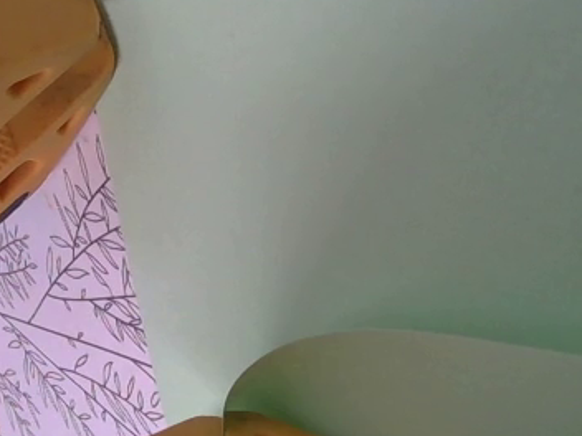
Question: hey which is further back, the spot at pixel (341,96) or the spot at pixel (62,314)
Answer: The spot at pixel (62,314).

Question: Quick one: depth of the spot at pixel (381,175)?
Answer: 7.8 centimetres.

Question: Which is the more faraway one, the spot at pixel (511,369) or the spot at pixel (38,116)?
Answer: The spot at pixel (38,116).

